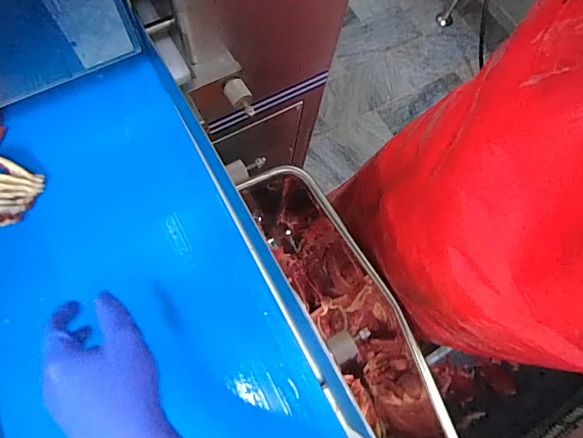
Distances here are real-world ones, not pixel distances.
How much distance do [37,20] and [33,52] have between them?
41 mm

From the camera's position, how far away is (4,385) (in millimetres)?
394

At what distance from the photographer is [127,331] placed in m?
0.293

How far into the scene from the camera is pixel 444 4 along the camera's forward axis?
1.544 meters

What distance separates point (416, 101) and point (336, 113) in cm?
29.5

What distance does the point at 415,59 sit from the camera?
1.504 metres

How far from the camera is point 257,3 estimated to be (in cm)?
50.8

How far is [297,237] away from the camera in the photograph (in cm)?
121.0

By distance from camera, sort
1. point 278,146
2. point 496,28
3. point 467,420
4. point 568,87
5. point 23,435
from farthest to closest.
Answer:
point 496,28
point 467,420
point 278,146
point 23,435
point 568,87

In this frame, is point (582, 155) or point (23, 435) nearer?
point (582, 155)

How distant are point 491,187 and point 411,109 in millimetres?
1249

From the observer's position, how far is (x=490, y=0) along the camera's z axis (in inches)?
51.08

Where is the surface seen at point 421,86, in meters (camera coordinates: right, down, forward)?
(0.478, -0.488, 1.472)

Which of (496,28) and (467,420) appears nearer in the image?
(467,420)

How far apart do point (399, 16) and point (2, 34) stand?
1.502 meters

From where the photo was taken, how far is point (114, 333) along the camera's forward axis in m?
0.287

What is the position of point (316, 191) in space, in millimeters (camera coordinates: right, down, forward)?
(45, -52, 742)

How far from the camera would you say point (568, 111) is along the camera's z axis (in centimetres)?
21.0

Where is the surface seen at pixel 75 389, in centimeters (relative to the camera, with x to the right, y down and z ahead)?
(-14.9, 11.7, 27.5)

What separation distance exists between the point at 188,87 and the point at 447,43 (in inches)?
52.68

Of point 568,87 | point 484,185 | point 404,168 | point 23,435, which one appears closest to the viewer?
point 568,87

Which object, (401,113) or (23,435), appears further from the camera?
(401,113)

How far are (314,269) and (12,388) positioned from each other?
72.8 centimetres
